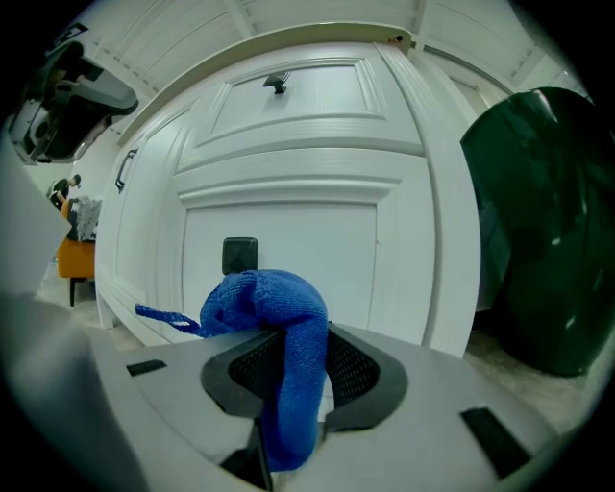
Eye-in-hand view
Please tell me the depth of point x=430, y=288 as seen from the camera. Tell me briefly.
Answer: Roughly 9.1 centimeters.
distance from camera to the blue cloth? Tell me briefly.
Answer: Approximately 7.8 centimeters.
